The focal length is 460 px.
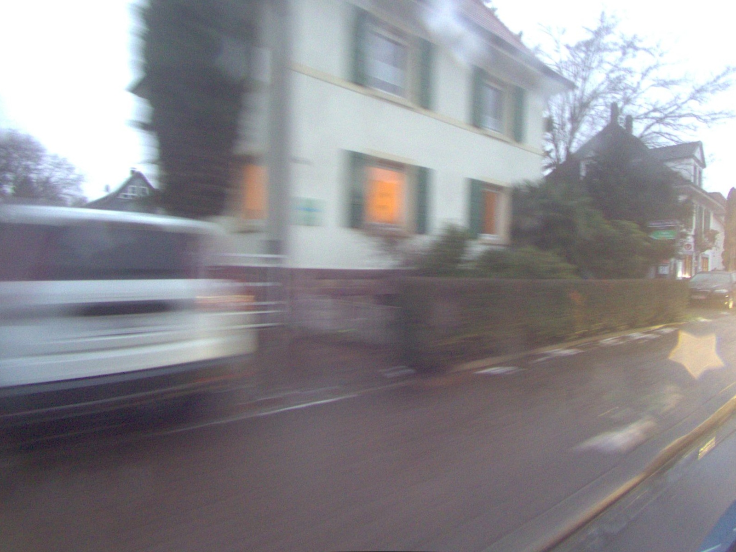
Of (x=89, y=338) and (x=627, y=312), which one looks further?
(x=627, y=312)

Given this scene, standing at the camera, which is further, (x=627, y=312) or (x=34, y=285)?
(x=627, y=312)

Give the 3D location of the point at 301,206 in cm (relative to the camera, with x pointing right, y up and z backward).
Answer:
(-125, 127, -876)

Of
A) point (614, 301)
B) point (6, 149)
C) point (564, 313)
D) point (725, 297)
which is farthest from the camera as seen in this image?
point (725, 297)

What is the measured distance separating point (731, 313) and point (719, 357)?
32.9 ft

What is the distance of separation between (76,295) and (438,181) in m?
9.37

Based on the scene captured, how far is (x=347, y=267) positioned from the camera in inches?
373

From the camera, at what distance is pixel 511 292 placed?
6417 millimetres

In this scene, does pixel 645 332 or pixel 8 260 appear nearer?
pixel 8 260

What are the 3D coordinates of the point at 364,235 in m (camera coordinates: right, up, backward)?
(-0.06, 0.84, -9.76)

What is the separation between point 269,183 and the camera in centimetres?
938

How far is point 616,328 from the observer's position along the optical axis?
9.01m

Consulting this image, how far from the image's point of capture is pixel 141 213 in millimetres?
3229

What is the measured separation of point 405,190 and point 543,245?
4771 millimetres

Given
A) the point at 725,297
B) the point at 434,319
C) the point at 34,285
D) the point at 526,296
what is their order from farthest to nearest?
1. the point at 725,297
2. the point at 526,296
3. the point at 434,319
4. the point at 34,285

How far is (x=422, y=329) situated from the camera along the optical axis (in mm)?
5434

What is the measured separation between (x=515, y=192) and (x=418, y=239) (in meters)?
4.17

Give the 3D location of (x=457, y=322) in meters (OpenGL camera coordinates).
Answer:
(1.19, -0.59, -5.99)

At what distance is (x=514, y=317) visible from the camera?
6490 millimetres

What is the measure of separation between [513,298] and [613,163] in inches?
582

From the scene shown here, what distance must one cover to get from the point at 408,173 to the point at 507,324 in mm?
5346

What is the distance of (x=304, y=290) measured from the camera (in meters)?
8.81

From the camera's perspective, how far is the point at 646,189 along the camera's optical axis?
1711 cm
